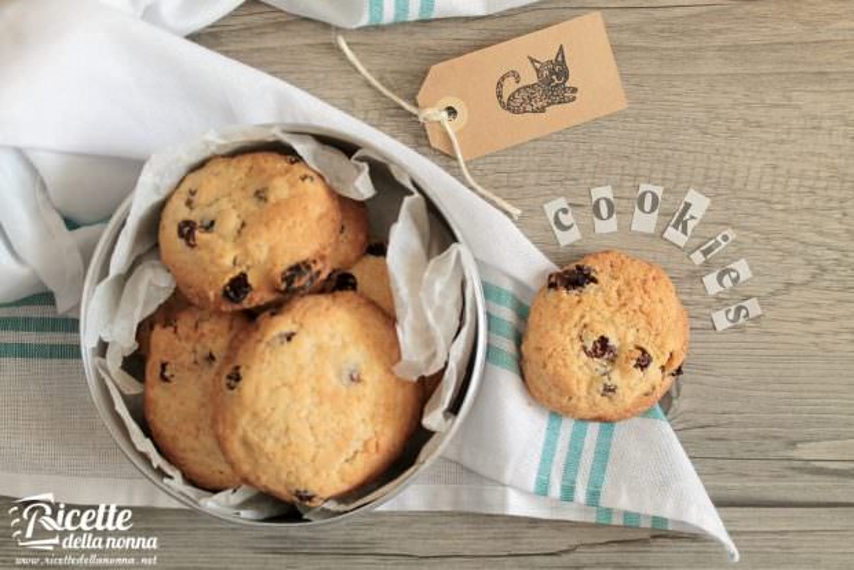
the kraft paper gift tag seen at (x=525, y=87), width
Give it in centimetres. 4.6 cm.
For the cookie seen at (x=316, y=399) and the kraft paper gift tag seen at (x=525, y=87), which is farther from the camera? The kraft paper gift tag.
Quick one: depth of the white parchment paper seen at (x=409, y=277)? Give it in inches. 23.1 in.
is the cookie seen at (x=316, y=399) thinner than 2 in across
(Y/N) N.
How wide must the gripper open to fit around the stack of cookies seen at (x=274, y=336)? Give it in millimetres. 102 mm.
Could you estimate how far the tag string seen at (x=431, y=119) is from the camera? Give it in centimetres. 65.2 cm.
